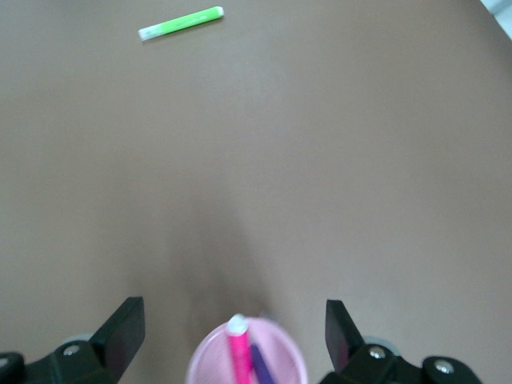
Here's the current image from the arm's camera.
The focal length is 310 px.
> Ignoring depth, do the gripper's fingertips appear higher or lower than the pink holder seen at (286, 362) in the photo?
Higher.
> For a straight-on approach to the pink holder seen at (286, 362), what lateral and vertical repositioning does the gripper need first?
3.5 cm to the right / 8.8 cm down.
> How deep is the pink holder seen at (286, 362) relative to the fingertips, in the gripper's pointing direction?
7.8 cm.
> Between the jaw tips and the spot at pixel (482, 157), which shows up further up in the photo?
The spot at pixel (482, 157).
